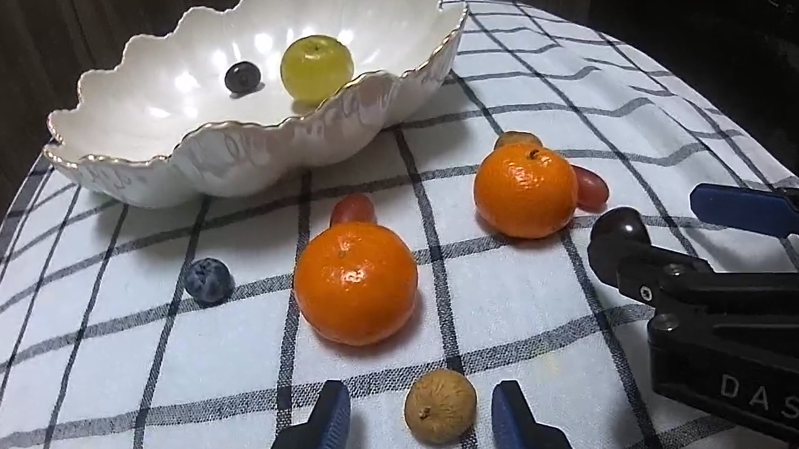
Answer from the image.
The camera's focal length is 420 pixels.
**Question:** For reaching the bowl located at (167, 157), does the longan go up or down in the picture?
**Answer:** up

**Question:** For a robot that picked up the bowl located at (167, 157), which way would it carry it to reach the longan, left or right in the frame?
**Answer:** right

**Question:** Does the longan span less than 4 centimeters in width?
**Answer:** yes

